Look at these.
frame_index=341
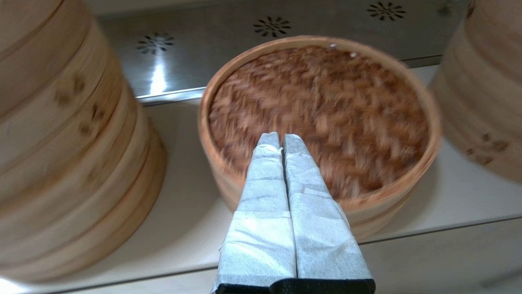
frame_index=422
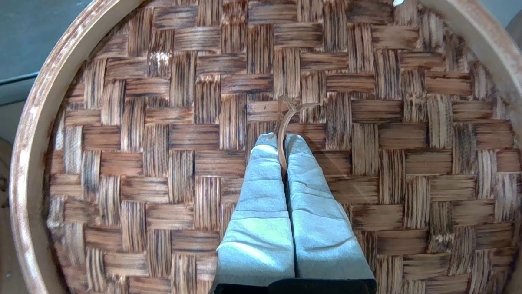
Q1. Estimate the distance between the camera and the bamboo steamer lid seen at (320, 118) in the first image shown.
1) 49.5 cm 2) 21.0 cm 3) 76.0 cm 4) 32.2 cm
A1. 4

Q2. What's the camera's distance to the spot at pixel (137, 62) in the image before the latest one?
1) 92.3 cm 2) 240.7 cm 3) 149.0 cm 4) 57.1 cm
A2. 4

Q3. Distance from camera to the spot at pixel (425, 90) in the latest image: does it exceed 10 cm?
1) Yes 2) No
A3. 1

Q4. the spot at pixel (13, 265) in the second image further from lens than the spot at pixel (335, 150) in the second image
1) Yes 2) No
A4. 1

